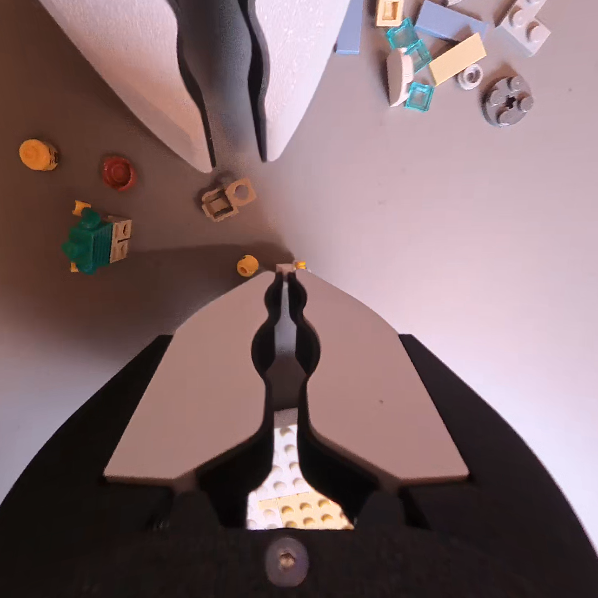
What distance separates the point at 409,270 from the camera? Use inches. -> 6.1 in
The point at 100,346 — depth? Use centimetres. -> 15.7 cm
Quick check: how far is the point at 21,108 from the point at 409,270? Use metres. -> 0.158 m
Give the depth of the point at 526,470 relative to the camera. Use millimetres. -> 66 mm
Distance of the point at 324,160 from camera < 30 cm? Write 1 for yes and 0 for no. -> 1
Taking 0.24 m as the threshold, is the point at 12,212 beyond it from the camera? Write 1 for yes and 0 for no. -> 0
